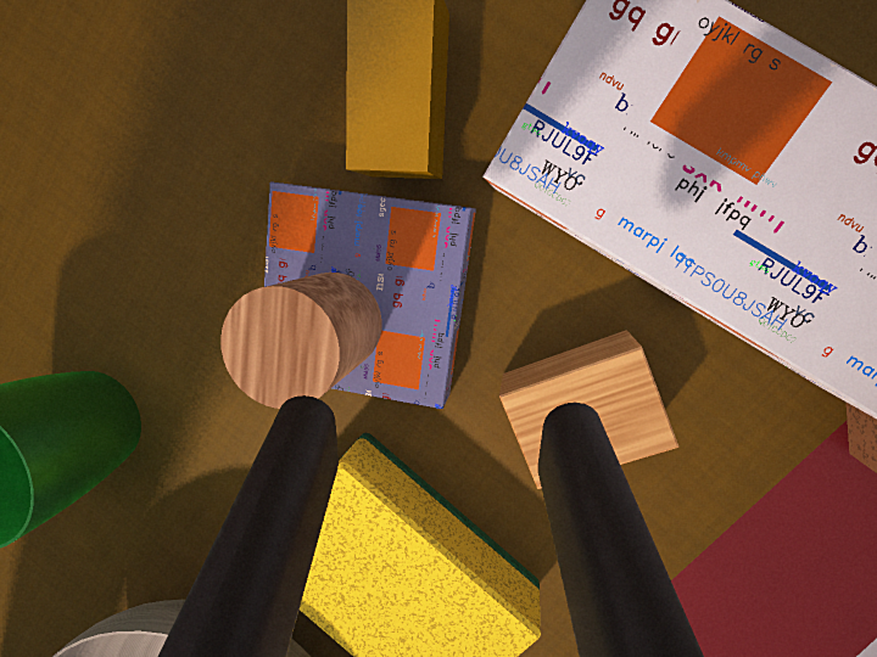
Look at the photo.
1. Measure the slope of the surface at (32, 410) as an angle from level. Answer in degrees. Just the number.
89
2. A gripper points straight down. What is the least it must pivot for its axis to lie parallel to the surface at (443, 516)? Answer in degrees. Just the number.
1
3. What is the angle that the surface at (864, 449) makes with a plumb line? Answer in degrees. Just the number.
0
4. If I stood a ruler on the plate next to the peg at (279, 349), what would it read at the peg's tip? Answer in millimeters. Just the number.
51
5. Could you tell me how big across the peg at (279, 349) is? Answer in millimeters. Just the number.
43
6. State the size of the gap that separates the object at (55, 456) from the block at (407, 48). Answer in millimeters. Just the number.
166
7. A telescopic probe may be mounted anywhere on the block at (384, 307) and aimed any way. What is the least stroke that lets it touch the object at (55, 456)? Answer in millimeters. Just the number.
81
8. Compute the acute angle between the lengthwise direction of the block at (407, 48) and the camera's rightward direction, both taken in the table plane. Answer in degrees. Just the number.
87
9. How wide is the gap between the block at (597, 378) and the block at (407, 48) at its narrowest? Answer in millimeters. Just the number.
90
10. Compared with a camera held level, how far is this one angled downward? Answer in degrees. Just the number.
75
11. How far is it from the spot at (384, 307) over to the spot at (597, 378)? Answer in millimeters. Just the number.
91
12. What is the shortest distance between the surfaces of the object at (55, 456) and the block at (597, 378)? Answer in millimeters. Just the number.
186
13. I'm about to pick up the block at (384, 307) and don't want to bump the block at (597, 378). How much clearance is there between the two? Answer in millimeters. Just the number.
23
